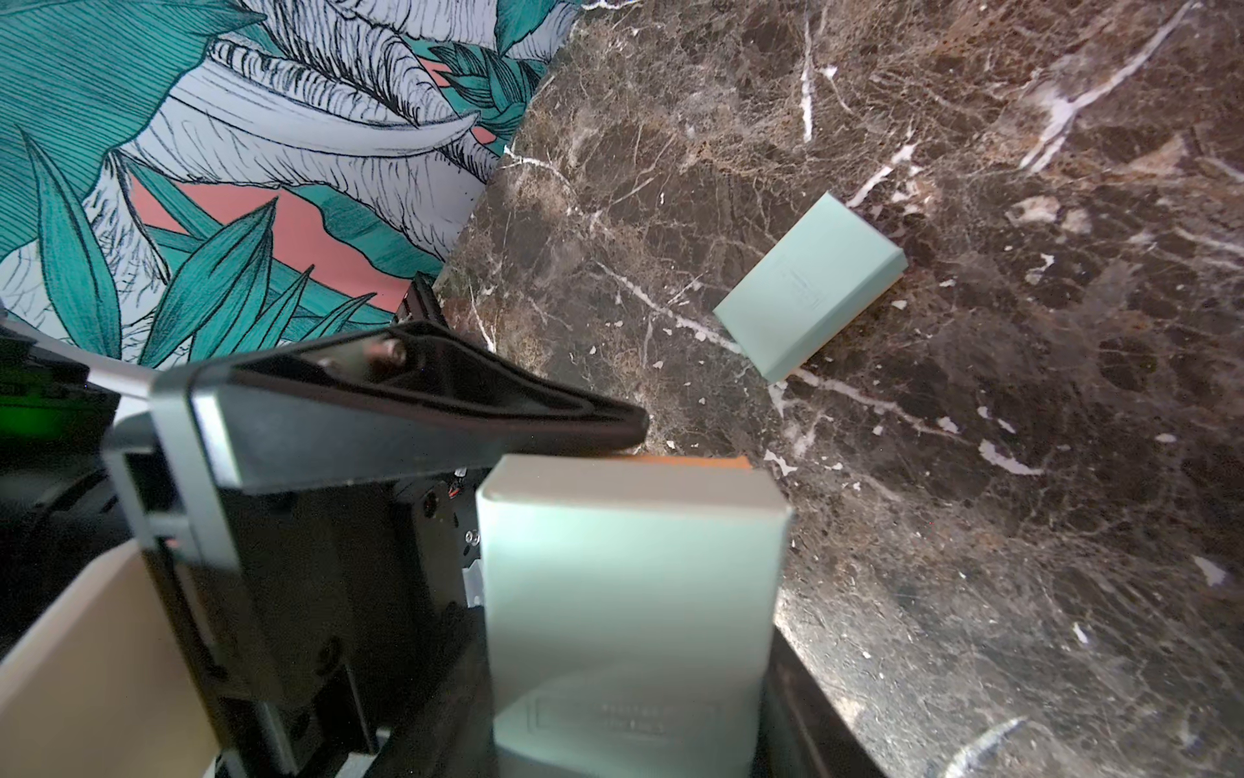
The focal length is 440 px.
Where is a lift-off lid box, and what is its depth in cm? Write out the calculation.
Location: (632, 572)
Opposite edges: (485, 616), (773, 616)
Size in pixels = 773 - 485 = 288 px
True size ≈ 5.0 cm
Distance from the camera = focal length * true size / size in pixels = 440 * 5.0 / 288 = 7.6 cm
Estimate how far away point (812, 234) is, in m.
0.225
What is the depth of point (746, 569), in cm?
7.2
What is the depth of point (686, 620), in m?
0.075
